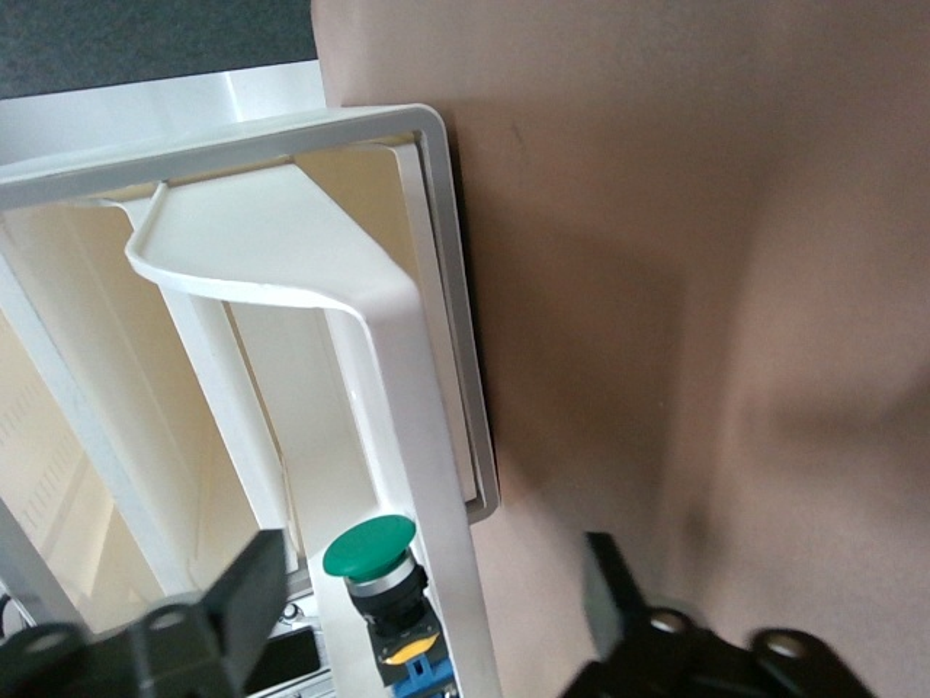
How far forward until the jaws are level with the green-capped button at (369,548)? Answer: Approximately 2.1 in
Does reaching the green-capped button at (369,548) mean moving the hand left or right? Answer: Left
